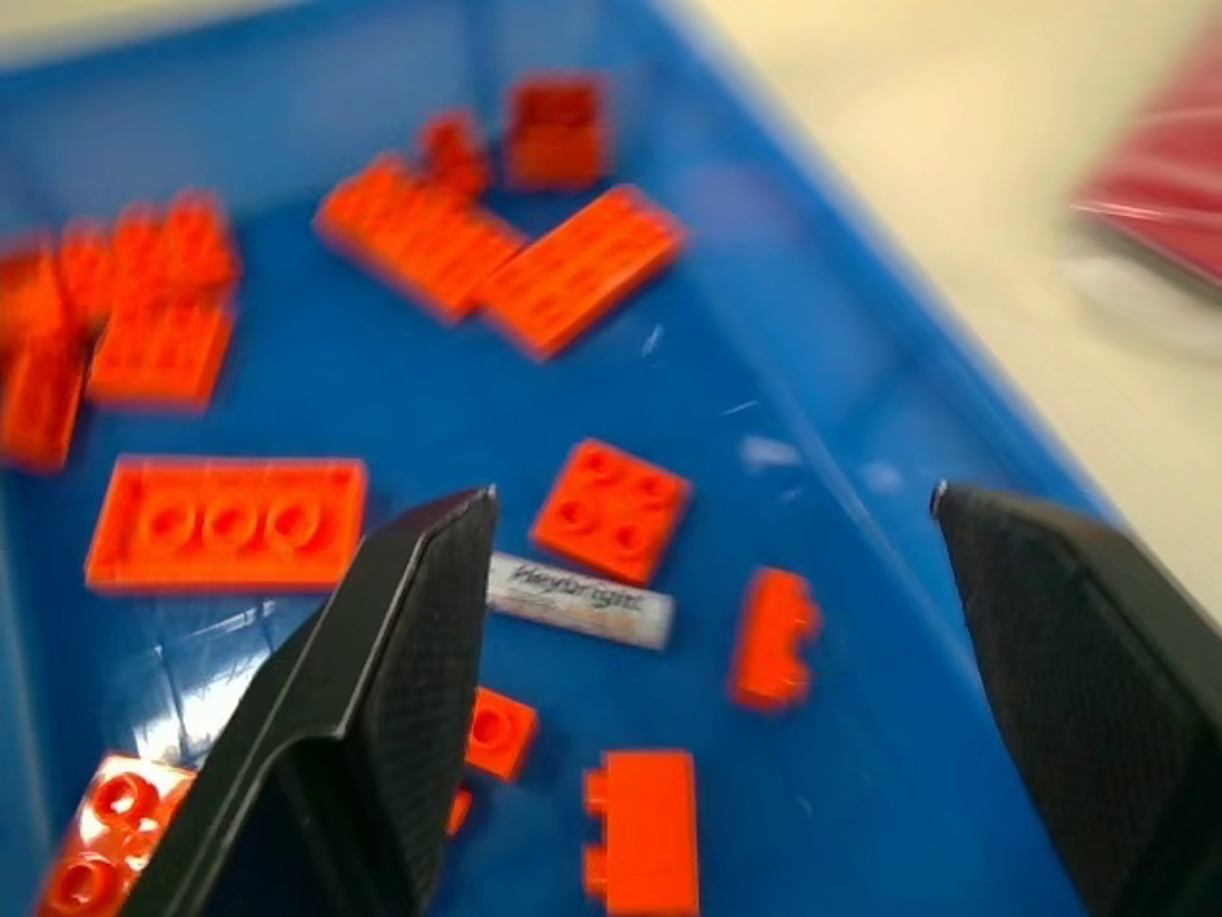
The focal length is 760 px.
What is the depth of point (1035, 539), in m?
0.08
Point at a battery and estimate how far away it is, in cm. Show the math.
Location: (577, 598)
Opposite edges: (571, 632), (585, 576)
Size in the image = √((585 - 571)² + (632 - 576)²) = 58 px
True size ≈ 1.4 cm
Distance from the camera = focal length × true size / size in the image = 760 × 1.4 / 58 = 18.3 cm
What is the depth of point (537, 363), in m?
0.22
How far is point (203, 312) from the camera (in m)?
0.23
